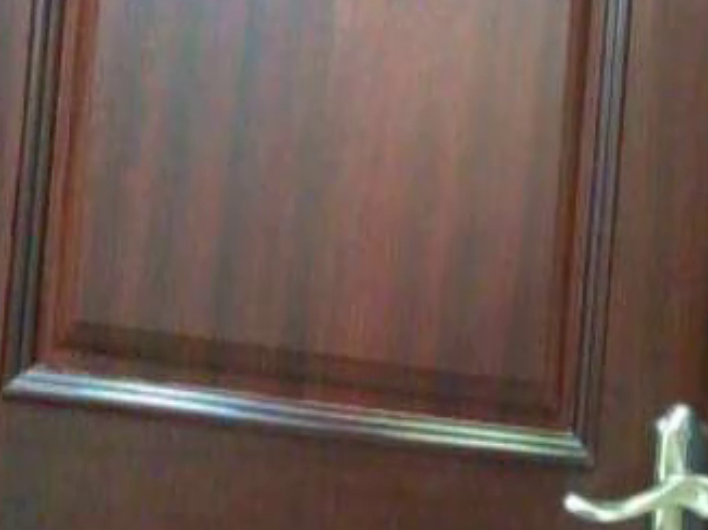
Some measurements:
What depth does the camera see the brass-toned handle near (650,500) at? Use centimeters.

Estimated at 47.6 cm.

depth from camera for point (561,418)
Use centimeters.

Close to 52.4 cm.

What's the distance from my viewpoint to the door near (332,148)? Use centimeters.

Looks like 54.6 cm.

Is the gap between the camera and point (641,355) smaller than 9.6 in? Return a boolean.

false

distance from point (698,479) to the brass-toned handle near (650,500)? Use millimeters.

Around 37 mm.

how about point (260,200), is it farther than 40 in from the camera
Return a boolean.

false

